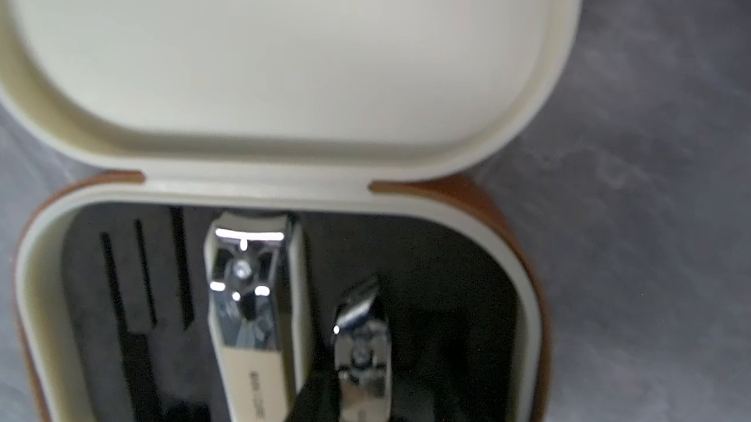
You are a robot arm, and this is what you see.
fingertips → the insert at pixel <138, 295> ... 5.6 centimetres
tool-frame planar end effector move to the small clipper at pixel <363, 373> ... left 0.1 centimetres, then up 1.0 centimetres
